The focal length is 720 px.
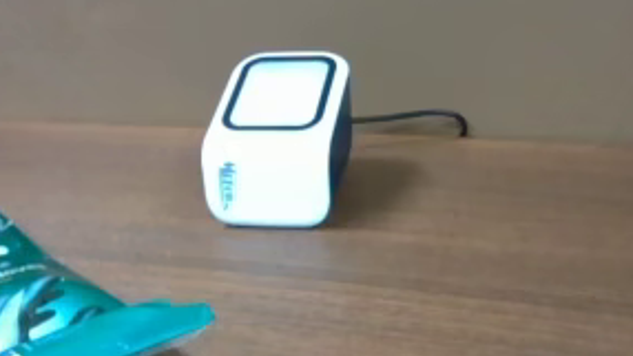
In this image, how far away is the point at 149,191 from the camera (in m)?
0.57

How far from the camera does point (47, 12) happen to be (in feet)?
2.27

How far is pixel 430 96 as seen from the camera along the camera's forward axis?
0.60 metres

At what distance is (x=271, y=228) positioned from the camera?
0.50 metres

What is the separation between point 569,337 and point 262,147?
0.760 feet

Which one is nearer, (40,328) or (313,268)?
(40,328)

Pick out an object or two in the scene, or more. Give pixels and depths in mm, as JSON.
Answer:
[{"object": "scanner", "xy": [277, 135], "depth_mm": 485}]

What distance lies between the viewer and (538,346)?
1.157 feet

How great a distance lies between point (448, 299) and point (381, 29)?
269 mm

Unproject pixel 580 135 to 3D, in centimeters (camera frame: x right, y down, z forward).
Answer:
(21.4, -3.4, 57.1)

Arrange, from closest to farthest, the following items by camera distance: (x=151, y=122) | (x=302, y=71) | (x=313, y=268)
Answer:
(x=313, y=268)
(x=302, y=71)
(x=151, y=122)

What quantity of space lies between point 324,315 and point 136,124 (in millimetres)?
379

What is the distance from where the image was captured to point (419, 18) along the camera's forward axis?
57.7cm

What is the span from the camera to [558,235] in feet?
1.46

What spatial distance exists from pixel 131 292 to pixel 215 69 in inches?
10.69

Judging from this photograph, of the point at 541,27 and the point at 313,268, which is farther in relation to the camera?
the point at 541,27

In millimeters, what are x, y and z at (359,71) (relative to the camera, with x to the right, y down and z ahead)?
(38, -88, 614)

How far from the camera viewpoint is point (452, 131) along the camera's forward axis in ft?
1.99
